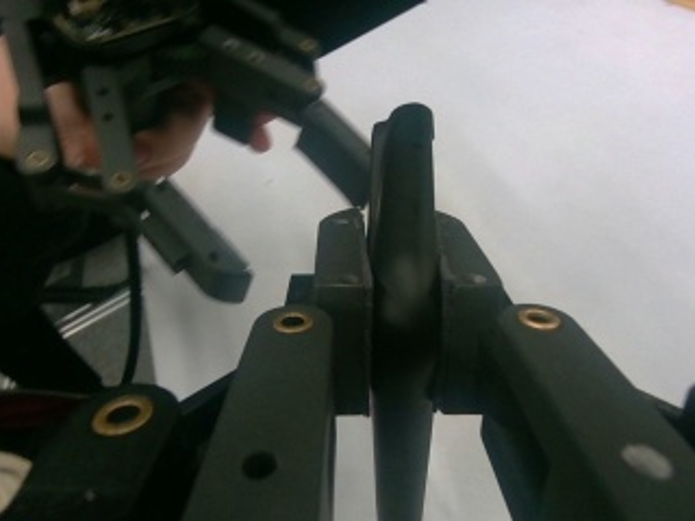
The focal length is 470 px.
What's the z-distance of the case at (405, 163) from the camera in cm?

10.3 centimetres

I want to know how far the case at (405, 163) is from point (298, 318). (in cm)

4.5 centimetres

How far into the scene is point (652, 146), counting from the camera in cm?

30.8 centimetres

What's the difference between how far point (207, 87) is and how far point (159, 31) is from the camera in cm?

2.6 centimetres

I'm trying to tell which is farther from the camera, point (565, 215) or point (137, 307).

Point (137, 307)

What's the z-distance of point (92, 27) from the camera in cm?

15.7 centimetres

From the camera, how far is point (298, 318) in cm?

7.8 centimetres

